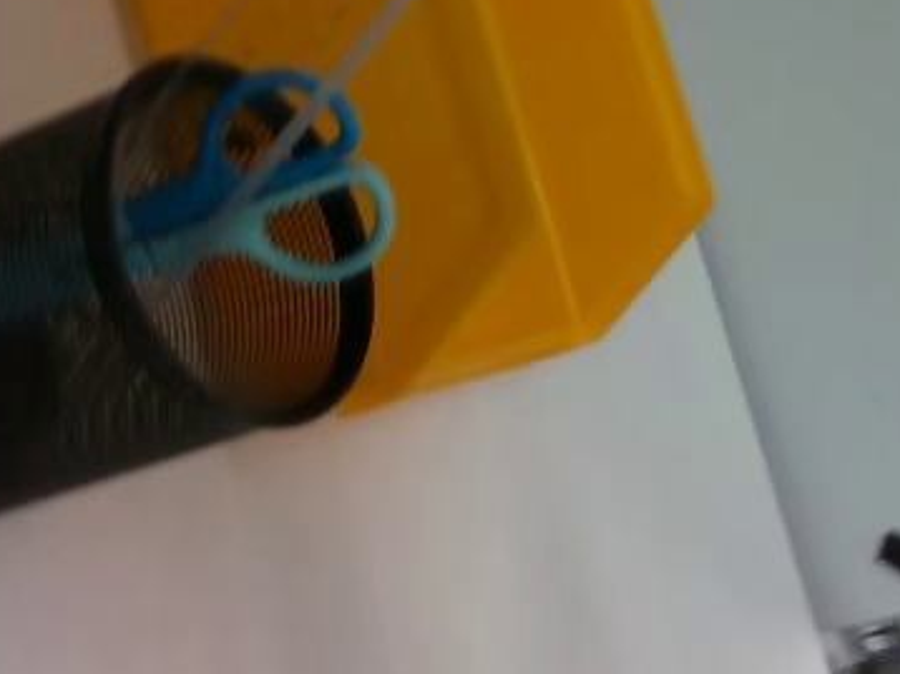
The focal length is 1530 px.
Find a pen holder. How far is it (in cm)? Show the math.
Location: (46, 373)
Opposite edges: (46, 123), (146, 460)
Size in the image = √((146 - 46)² + (460 - 123)²) = 352 px
Physical size ≈ 7.5 cm
Depth = focal length × physical size / size in the image = 1530 × 7.5 / 352 = 32.6 cm
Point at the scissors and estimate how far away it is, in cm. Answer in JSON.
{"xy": [184, 202], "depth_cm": 34.2}
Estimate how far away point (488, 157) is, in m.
0.42
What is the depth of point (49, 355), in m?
0.30
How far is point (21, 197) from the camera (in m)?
0.30
